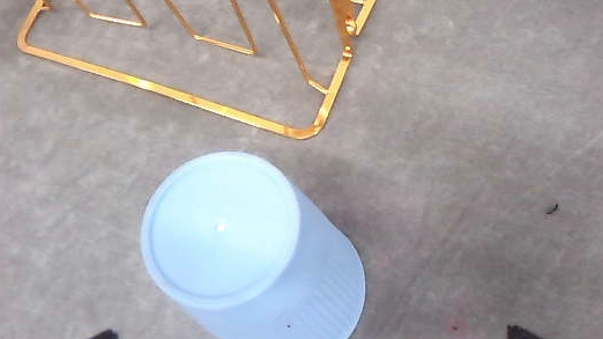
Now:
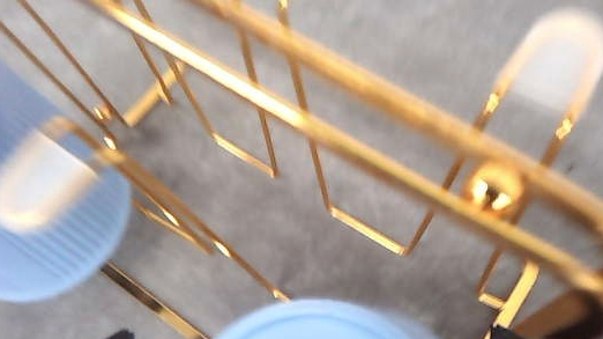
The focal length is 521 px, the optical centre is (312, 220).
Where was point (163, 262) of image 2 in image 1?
[112, 47]
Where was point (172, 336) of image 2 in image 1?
[130, 91]
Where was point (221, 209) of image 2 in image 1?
[148, 1]
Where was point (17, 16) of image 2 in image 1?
out of view
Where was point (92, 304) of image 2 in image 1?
[65, 88]
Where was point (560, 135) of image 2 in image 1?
out of view
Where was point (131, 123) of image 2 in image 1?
out of view
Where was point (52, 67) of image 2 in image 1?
out of view
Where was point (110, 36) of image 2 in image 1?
out of view
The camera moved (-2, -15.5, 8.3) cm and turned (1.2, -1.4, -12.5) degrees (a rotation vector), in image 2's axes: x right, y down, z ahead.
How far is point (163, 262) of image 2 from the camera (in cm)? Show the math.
Same point in image 1: (112, 47)
Lens distortion: small
Without the rotation = (112, 47) rotated by (-1.2, 1.4, 12.5) degrees = (168, 23)
Disparity in y = 23 - 262 = -239 px
Pixels from centre = 23 - 220 = -197 px
Depth = (focal length * move down - pixels from centre * move ahead) / disparity = (521 * (-15.5) - (-197) * 8.3) / (-239) = (-8075.5 - (-1635.1)) / (-239) = -6440.4 / (-239) = 26.9 cm
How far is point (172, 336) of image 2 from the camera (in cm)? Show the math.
Same point in image 1: (130, 91)
Lens distortion: small
Without the rotation = (130, 91) rotated by (-1.2, 1.4, 12.5) degrees = (176, 69)
Disparity in y = 69 - 336 = -267 px
Pixels from centre = 69 - 220 = -151 px
Depth = (focal length * move down - pixels from centre * move ahead) / disparity = (521 * (-15.5) - (-151) * 8.3) / (-267) = (-8075.5 - (-1253.3)) / (-267) = -6822.2 / (-267) = 25.6 cm
